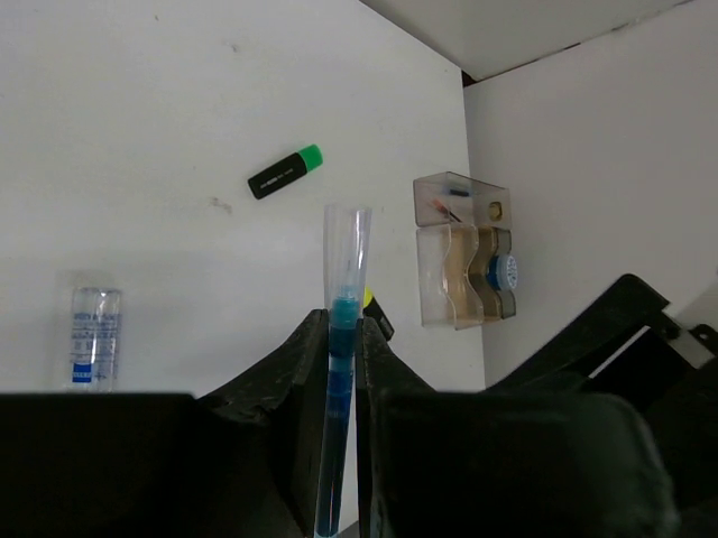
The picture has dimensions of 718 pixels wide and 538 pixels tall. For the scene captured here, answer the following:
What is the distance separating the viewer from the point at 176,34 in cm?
40.1

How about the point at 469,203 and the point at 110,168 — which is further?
the point at 469,203

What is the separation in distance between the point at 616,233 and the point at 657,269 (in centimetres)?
8.5

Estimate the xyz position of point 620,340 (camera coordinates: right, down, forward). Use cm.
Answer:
(11.0, 2.8, 18.4)

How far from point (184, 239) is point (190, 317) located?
0.233 feet

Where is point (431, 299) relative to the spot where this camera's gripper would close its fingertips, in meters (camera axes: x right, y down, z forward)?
(0.119, 0.025, 0.541)

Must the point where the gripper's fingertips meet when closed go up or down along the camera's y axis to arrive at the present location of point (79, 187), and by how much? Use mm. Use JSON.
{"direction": "up", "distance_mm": 82}

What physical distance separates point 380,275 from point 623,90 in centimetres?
52.4

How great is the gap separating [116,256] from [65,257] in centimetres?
3.6

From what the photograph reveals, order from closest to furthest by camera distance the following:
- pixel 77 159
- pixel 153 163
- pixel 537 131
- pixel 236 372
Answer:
1. pixel 77 159
2. pixel 153 163
3. pixel 236 372
4. pixel 537 131

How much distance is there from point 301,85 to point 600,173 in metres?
0.540

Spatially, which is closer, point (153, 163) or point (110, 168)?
point (110, 168)

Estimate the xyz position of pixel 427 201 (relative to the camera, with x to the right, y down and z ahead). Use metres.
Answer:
(0.111, -0.116, 0.711)

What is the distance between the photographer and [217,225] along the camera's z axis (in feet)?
1.387

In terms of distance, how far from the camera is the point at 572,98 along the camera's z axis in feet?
2.555

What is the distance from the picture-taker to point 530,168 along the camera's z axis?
83.3 centimetres

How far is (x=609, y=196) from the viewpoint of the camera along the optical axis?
744 mm

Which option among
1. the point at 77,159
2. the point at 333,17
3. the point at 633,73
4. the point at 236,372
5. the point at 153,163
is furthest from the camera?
the point at 633,73

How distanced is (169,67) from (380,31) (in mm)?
368

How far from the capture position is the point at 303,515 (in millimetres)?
95

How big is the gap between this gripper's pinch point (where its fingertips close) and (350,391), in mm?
25

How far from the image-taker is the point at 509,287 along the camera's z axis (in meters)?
0.779

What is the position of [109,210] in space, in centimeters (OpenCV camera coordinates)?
(-19.9, -5.0, 34.8)

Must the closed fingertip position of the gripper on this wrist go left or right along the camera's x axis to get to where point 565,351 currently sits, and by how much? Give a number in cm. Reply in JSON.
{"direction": "right", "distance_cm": 9.5}

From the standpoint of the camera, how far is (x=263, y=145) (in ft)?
1.543

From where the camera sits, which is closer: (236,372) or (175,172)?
(175,172)

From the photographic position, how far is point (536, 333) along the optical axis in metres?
0.835
